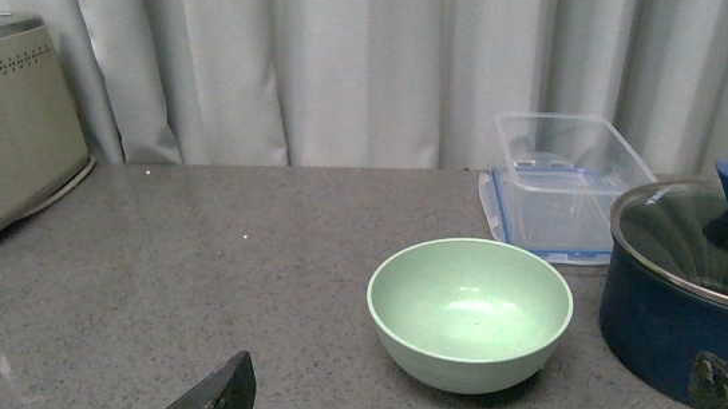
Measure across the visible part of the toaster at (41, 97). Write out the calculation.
True span ≈ 20.9 cm
Edges: (41, 18), (41, 207)
Span in pixels = 207 - 18 = 189 px
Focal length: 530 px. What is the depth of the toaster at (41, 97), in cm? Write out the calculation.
Distance from the camera = focal length × true span / span in pixels = 530 × 20.9 / 189 = 58.6 cm
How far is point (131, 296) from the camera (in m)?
0.458
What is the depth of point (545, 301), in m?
0.384
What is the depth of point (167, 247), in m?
0.527
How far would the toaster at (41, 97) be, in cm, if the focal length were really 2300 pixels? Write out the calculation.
Distance from the camera = focal length × true span / span in pixels = 2300 × 20.9 / 189 = 254.3 cm
